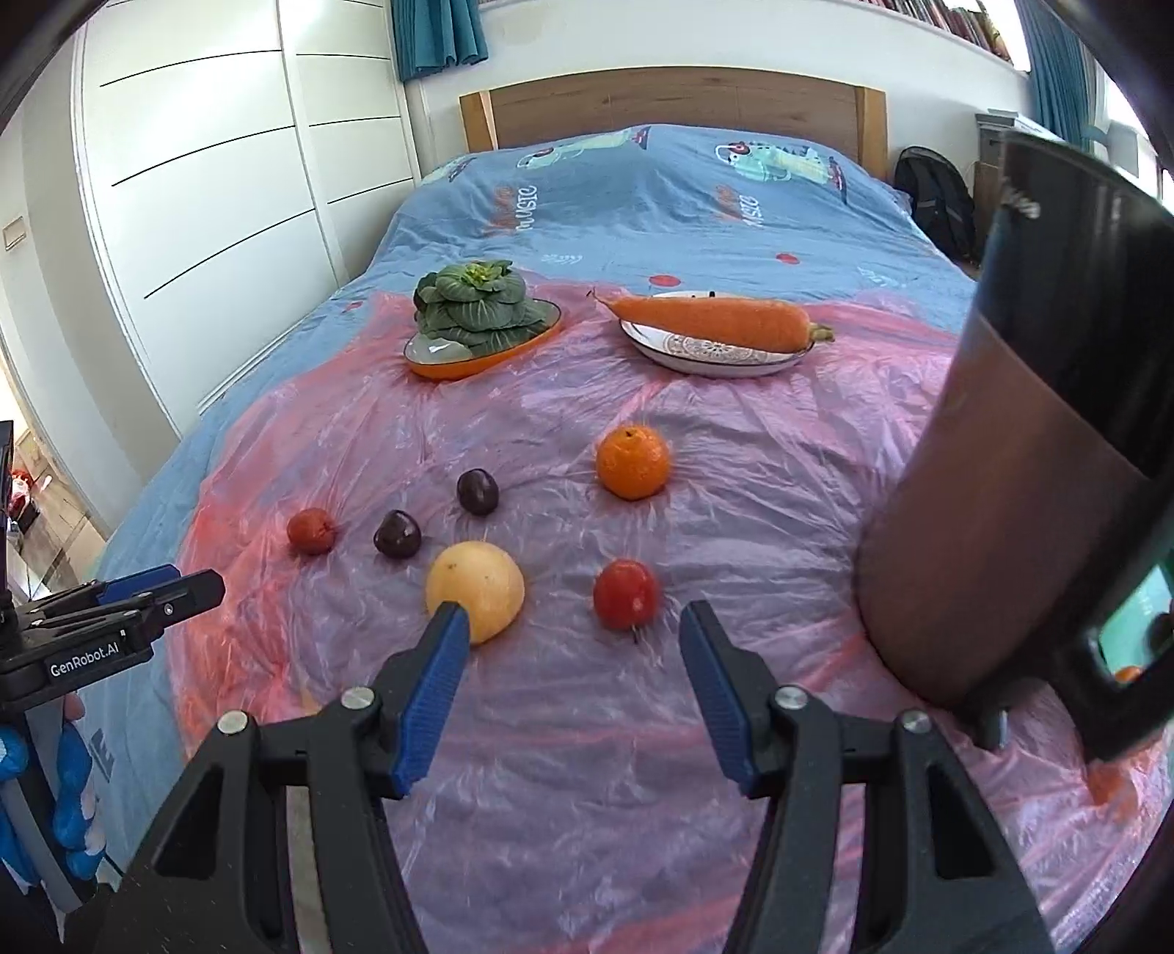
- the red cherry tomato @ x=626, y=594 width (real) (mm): 31
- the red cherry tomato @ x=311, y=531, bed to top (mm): 19
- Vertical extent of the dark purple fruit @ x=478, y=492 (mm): 17
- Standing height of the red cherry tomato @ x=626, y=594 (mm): 20
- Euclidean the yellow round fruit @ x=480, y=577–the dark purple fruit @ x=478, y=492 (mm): 74
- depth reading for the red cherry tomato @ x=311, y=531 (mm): 260
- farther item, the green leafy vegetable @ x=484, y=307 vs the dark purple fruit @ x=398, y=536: green leafy vegetable
